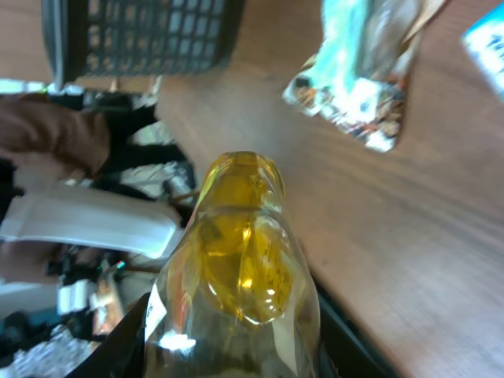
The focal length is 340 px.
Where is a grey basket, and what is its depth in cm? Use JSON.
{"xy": [110, 37], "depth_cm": 48.7}
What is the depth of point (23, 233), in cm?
33.0
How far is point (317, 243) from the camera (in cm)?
45.7
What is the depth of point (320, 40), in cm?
43.3
